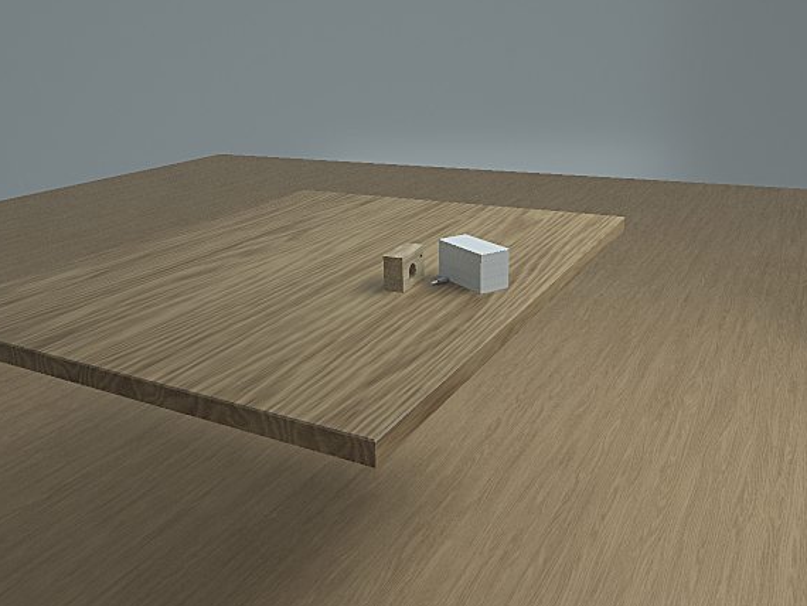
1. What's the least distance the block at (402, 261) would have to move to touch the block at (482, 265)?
2 cm
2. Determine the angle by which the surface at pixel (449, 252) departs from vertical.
1 degree
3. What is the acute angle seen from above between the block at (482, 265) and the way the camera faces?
31 degrees
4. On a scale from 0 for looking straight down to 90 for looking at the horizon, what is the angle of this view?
70 degrees
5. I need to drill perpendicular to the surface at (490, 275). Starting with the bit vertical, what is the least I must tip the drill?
90 degrees
